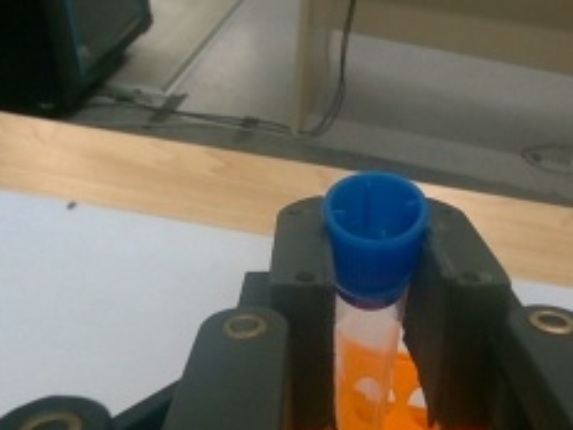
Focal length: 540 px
Give your best guess for how wide the blue cap near (376, 211) is.
1.5 cm
What is the depth value of the blue cap near (376, 211)?
[A] 9.6 cm
[B] 5.6 cm
A
Figure out the length of the blue cap near (376, 211).
2.2 cm
